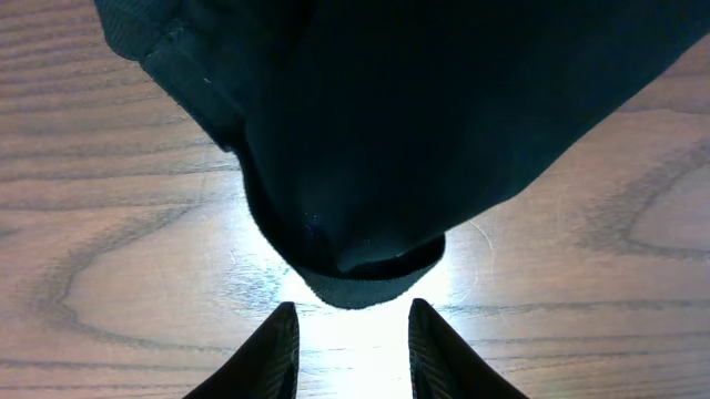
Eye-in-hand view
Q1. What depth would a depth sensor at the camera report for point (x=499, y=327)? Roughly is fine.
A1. 152 millimeters.

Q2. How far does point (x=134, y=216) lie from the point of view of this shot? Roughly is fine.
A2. 140 millimeters.

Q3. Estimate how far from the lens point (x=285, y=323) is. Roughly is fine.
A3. 82 millimeters.

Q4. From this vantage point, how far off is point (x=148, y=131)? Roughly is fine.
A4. 126 millimeters.

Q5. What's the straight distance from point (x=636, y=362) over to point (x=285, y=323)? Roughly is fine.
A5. 164 millimeters.

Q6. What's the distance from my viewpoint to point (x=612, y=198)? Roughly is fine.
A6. 128 millimeters.

